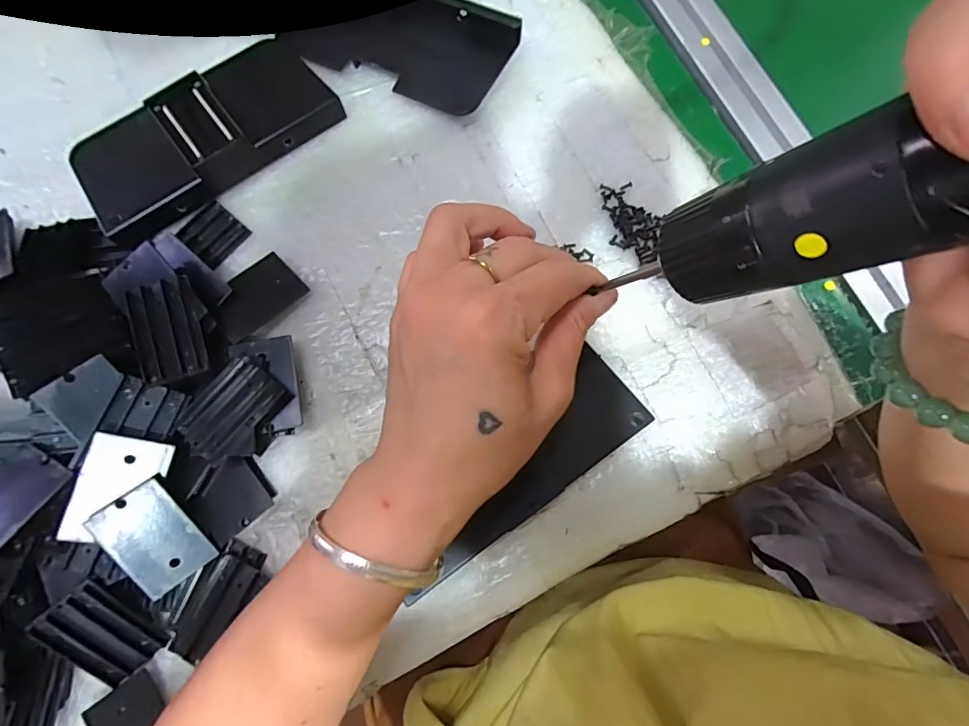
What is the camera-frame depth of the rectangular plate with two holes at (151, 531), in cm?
24.5
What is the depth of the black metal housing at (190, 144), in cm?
30.1
